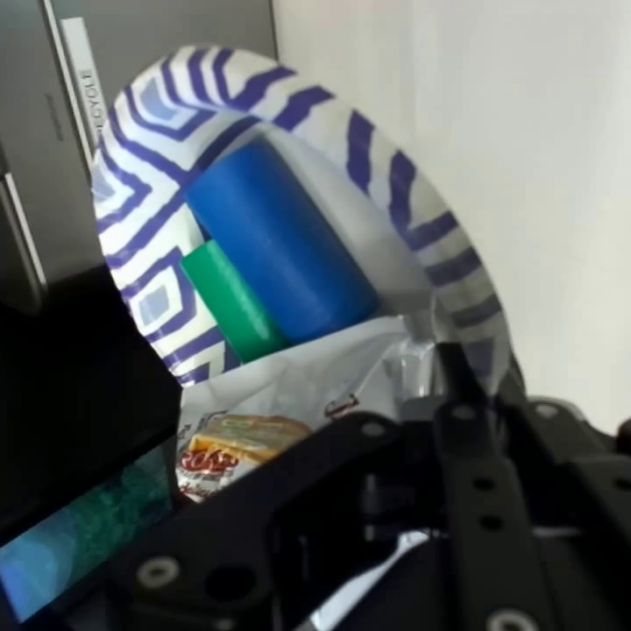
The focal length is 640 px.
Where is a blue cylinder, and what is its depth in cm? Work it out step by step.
Position in the image: (251, 204)
Edge pixels: (219, 161), (341, 328)
Size in the image = sqrt((341 - 219)^2 + (328 - 161)^2) = 207 px
Physical size: about 5.9 cm
Distance from the camera = focal length * physical size / size in the image = 640 * 5.9 / 207 = 18.2 cm
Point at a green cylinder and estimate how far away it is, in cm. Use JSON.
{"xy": [248, 327], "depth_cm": 21.2}
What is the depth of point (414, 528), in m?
0.13
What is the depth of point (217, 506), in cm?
9.8
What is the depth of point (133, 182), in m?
0.20
